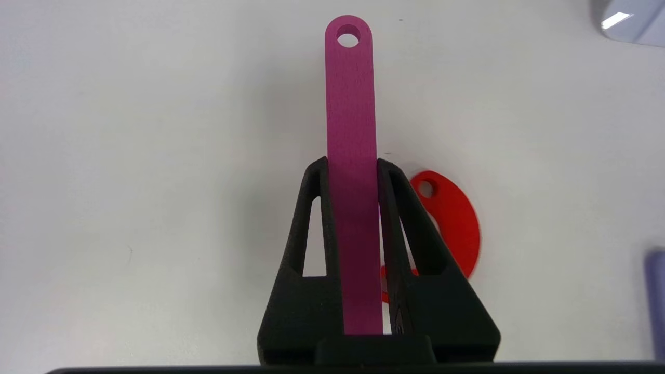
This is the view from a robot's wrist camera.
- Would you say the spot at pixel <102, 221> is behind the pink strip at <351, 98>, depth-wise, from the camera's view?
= Yes
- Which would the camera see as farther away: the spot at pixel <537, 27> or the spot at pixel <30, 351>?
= spot at pixel <537, 27>
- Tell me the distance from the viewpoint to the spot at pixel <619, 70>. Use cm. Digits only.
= 19.0
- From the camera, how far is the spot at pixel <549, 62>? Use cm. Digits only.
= 19.0
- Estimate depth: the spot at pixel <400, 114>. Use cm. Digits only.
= 18.4
